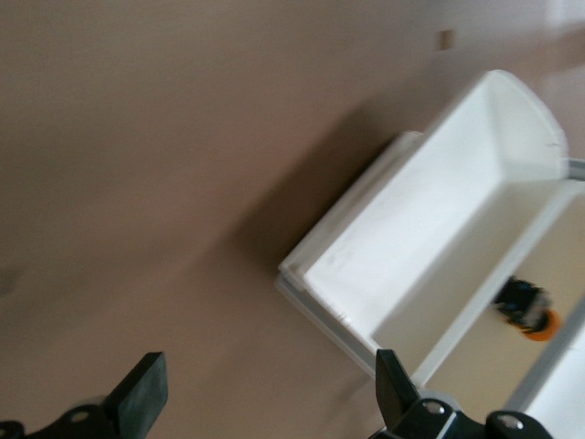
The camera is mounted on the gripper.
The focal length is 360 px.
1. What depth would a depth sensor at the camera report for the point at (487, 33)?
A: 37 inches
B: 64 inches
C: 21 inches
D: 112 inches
C
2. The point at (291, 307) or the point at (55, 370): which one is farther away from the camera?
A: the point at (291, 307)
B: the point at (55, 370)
A
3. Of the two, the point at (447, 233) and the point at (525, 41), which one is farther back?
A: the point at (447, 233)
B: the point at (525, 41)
B
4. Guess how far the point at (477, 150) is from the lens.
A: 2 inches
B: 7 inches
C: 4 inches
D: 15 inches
D
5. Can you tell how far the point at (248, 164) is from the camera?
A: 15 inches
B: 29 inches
A
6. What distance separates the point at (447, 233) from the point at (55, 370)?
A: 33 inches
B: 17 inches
B
